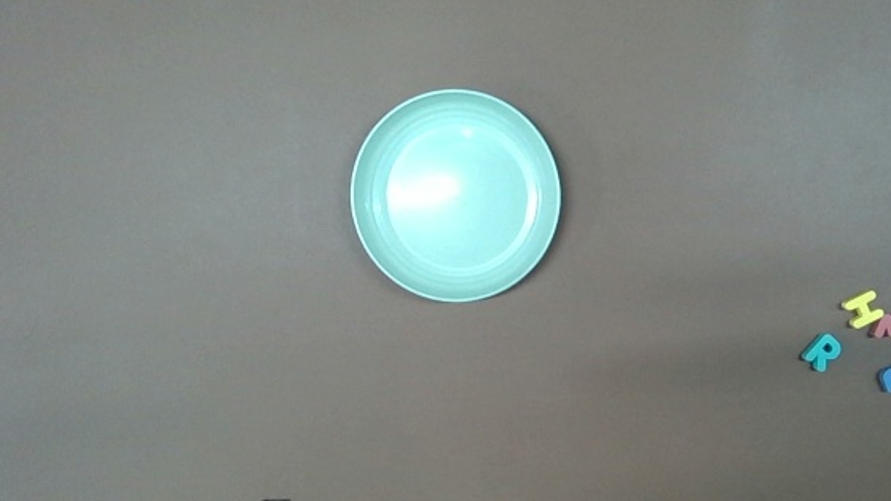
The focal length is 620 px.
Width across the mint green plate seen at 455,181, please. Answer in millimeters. around 200 millimeters
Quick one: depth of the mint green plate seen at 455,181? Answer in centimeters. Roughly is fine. around 60 centimeters
